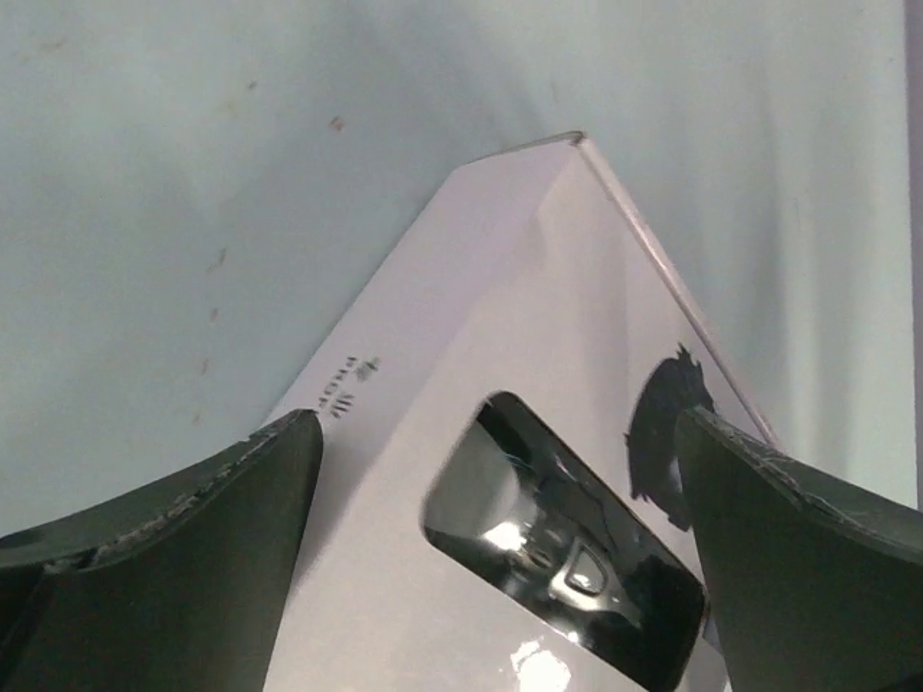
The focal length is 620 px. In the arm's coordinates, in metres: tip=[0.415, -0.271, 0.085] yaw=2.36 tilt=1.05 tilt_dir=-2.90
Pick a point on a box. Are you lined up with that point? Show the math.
Box: pixel (505, 374)
Going straight down, the gripper lands at: (484, 423)
Error right in the picture ≈ 0.008 m
Error up in the picture ≈ 0.012 m
Picture right, in the arm's axes = (cos(yaw), sin(yaw)) = (cos(2.36), sin(2.36)) = (-0.710, 0.704)
Picture up, in the arm's axes = (-sin(yaw), cos(yaw)) = (-0.704, -0.710)
Move = error right * picture right + error up * picture up = 0.008 * (-0.710, 0.704) + 0.012 * (-0.704, -0.710) = (-0.014, -0.003) m
Target = tip + move = (0.415, -0.271) + (-0.014, -0.003) = (0.401, -0.274) m
Length of the move = sqrt((-0.014)^2 + (-0.003)^2) = 0.014 m
Lined up (within 0.02 m)? 0.014 < 0.02, so yes
